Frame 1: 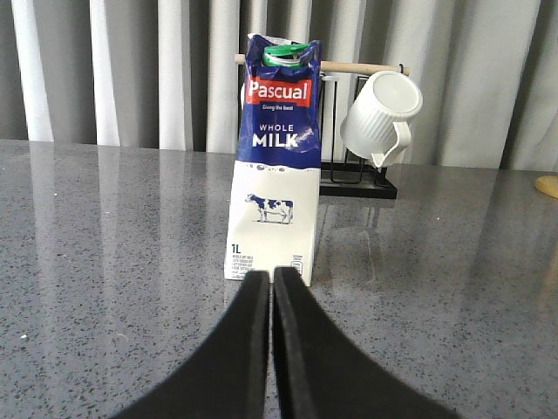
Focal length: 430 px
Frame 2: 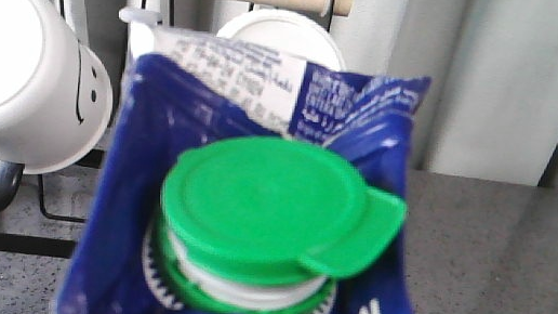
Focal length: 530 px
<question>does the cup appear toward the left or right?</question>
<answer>Left.</answer>
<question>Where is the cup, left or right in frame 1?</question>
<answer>Right.</answer>
